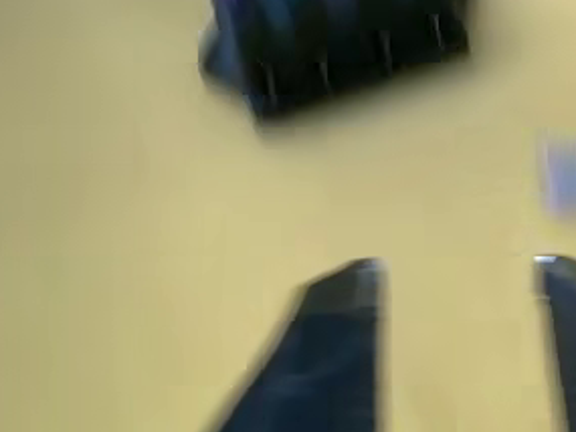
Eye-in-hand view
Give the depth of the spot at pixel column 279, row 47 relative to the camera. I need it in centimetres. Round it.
~22 centimetres.
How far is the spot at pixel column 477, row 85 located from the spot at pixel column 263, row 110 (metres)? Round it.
~0.06 metres.
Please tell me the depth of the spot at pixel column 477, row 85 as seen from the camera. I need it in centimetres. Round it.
~21 centimetres.
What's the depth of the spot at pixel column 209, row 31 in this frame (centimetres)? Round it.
~25 centimetres.
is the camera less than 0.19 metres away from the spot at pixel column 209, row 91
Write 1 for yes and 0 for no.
0
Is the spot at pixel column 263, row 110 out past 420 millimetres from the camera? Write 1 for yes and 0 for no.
0
